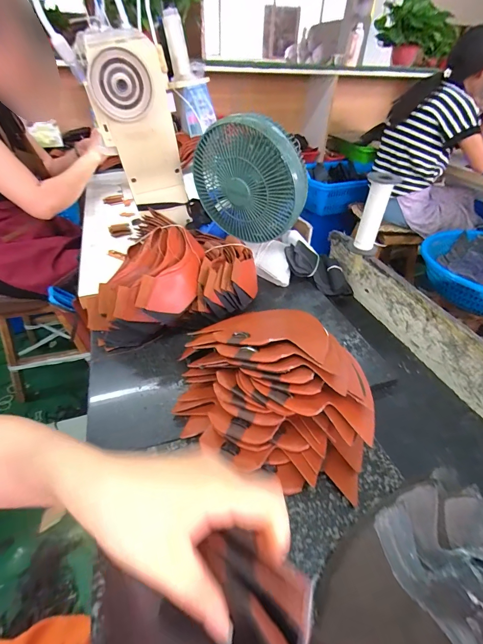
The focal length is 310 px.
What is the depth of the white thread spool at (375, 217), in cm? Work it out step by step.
Endpoints: (385, 173), (364, 254)
Actual size ≈ 16.2 cm
Size in the image = √((385 − 364)² + (254 − 173)²) = 84 px
Distance = focal length × actual size ÷ size in the image = 310 × 16.2 ÷ 84 = 59.8 cm
